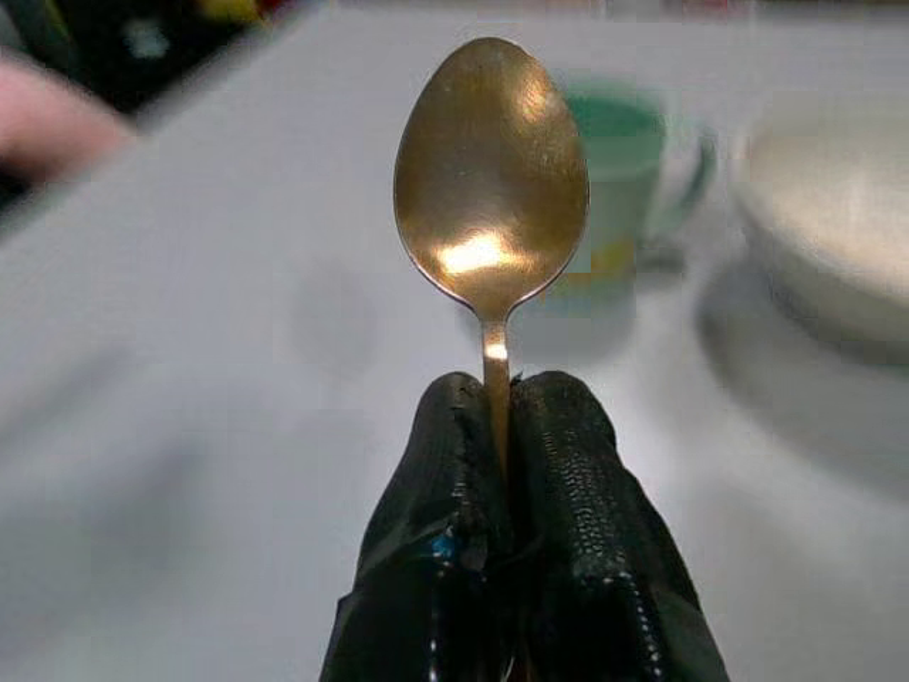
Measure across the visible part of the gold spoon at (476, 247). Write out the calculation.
True span ≈ 3.6 cm
Endpoints: (396, 222), (560, 275)
Span in the image = √((560 − 396)² + (275 − 222)²) = 172 px
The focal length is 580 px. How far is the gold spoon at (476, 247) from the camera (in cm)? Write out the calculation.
Depth = focal length × true span ÷ span in the image = 580 × 3.6 ÷ 172 = 12.1 cm
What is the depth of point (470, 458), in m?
0.071
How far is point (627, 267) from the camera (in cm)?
27.8
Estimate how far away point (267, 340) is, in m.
0.259
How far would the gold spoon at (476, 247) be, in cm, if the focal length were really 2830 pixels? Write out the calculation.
Depth = focal length × true span ÷ span in the image = 2830 × 3.6 ÷ 172 = 59.2 cm
